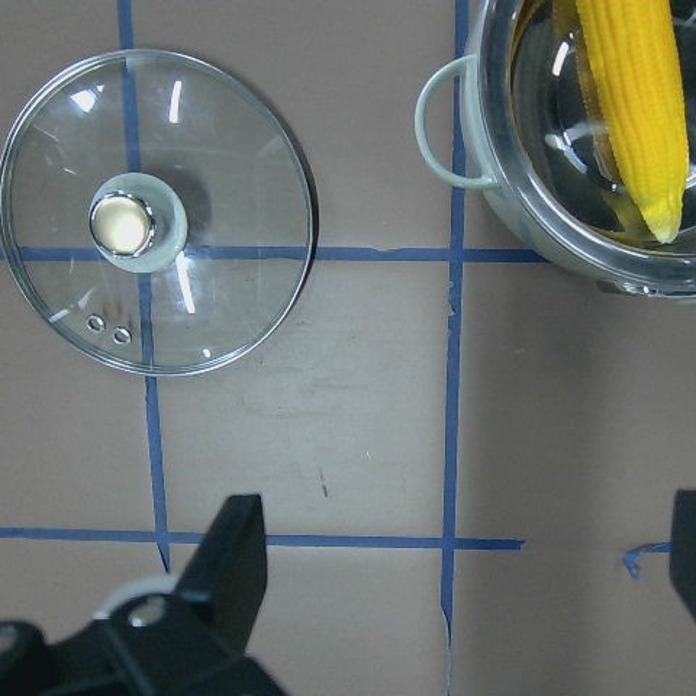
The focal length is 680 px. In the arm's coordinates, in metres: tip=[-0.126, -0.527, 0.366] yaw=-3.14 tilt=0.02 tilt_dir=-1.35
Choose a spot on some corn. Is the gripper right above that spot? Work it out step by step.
Corn: at (640, 102)
Going straight down, the gripper lands at: (446, 307)
Error right in the image ~ 0.113 m
Error up in the image ~ 0.133 m
Image right, in the arm's axes = (cos(yaw), sin(yaw)) = (cos(-3.14), sin(-3.14)) = (-1.000, -0.002)
Image up, in the arm's axes = (-sin(yaw), cos(yaw)) = (0.002, -1.000)
Move = error right * image right + error up * image up = 0.113 * (-1.000, -0.002) + 0.133 * (0.002, -1.000) = (-0.113, -0.133) m
Goal = tip + move = (-0.126, -0.527) + (-0.113, -0.133) = (-0.239, -0.660) m
Distance to move = sqrt((-0.113)**2 + (-0.133)**2) = 0.175 m
Lined up (within 0.02 m)? 0.175 >= 0.02, so no
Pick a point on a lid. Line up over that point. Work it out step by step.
Lid: at (154, 212)
Going straight down, the gripper lands at: (446, 307)
Error right in the image ~ -0.199 m
Error up in the image ~ 0.074 m
Image right, in the arm's axes = (cos(yaw), sin(yaw)) = (cos(-3.14), sin(-3.14)) = (-1.000, -0.002)
Image up, in the arm's axes = (-sin(yaw), cos(yaw)) = (0.002, -1.000)
Move = error right * image right + error up * image up = -0.199 * (-1.000, -0.002) + 0.074 * (0.002, -1.000) = (0.199, -0.074) m
Goal = tip + move = (-0.126, -0.527) + (0.199, -0.074) = (0.073, -0.601) m
Distance to move = sqrt(0.199**2 + (-0.074)**2) = 0.212 m
Lined up before the move (within 0.02 m)? 0.212 >= 0.02, so no
